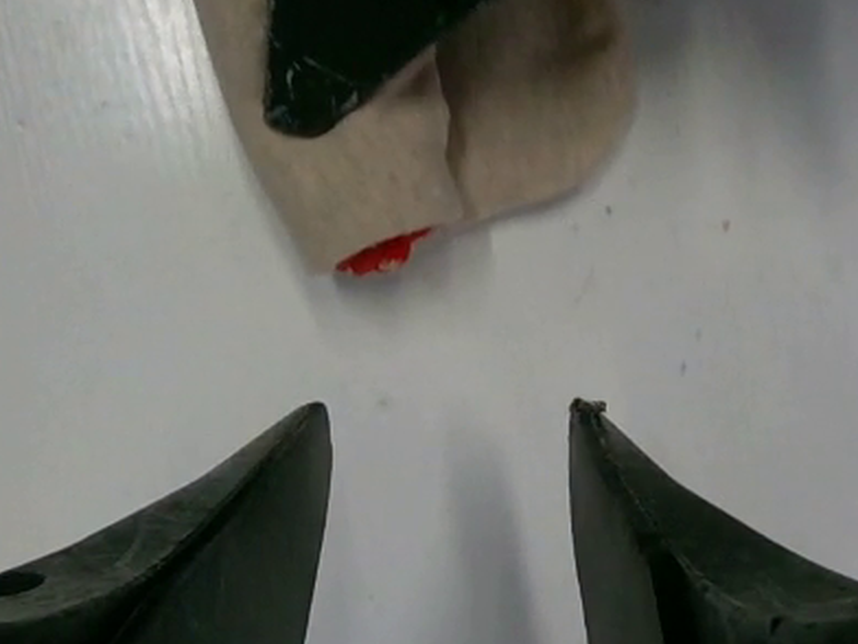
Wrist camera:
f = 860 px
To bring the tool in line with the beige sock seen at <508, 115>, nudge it right.
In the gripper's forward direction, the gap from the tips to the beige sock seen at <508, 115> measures 0.095 m.
